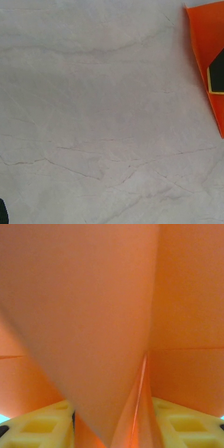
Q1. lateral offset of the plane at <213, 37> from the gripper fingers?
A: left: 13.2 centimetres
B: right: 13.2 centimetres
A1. B

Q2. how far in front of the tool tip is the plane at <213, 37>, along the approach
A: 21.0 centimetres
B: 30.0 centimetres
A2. B

